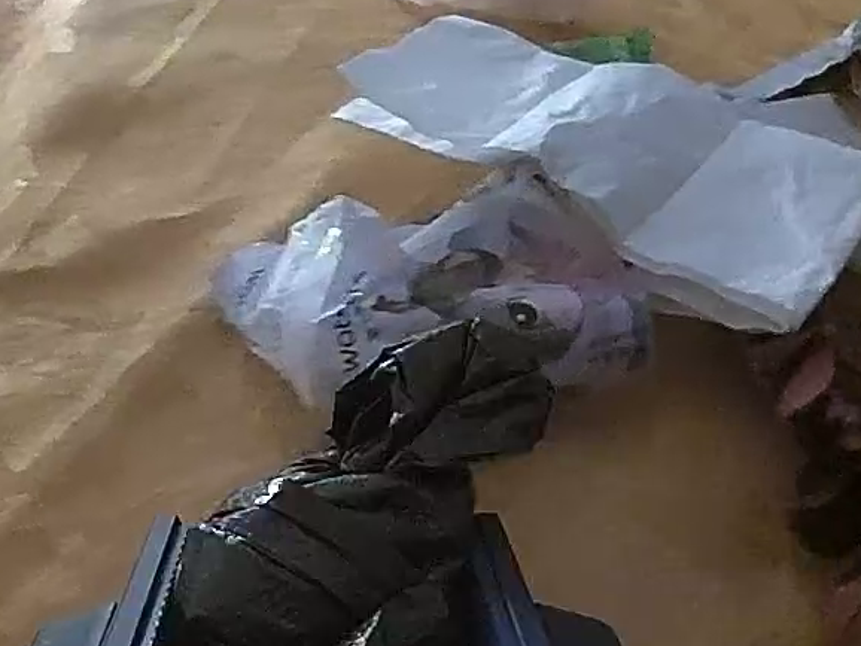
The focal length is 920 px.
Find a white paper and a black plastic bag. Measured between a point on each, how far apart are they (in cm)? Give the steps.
White paper: pixel (745, 215), depth ≈ 19.3 cm
Black plastic bag: pixel (315, 631), depth ≈ 9.8 cm
Gap across the image ≈ 11.4 cm
Depth gap = 19.3 - 9.8 = 9.5 cm
Distance = sqrt(gap across the image^2 + depth gap^2) = sqrt(11.4^2 + 9.5^2) = 14.8 cm
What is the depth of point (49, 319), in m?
0.213
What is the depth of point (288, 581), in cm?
10.1
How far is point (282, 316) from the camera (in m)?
0.180
